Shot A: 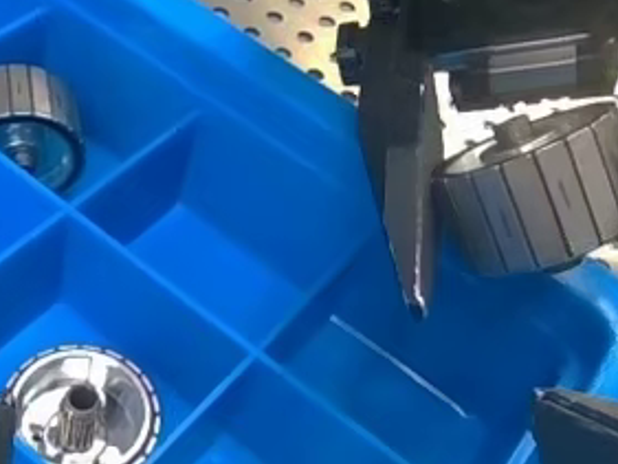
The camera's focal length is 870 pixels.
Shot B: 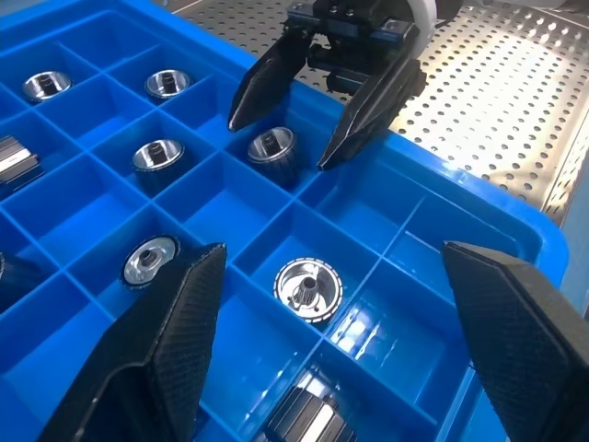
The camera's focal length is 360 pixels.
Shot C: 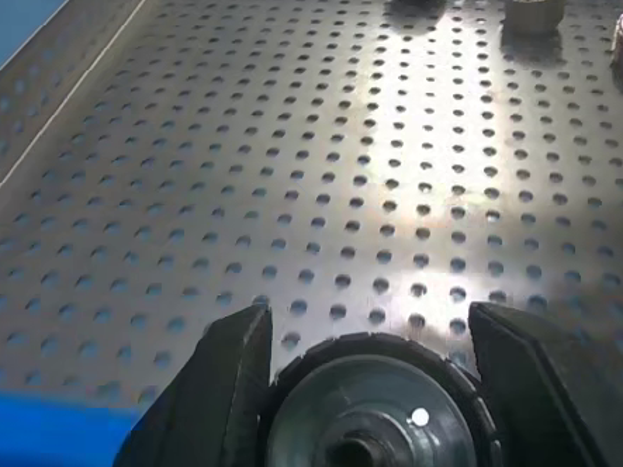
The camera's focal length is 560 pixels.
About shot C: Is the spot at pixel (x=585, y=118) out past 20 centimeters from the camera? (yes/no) Yes.
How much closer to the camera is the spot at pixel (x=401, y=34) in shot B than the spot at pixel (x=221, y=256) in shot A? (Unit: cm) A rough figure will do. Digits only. 7
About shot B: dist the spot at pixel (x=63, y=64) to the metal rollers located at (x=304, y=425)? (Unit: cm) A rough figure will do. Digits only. 31
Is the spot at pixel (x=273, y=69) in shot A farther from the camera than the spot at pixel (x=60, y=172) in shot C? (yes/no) No.
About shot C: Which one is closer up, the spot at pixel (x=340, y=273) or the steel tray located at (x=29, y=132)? spot at pixel (x=340, y=273)
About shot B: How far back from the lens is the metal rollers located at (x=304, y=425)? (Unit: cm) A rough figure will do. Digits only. 15
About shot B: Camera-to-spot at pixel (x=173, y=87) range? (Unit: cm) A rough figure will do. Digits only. 27
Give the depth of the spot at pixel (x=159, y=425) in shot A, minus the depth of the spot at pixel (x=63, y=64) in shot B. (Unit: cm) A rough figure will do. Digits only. -7
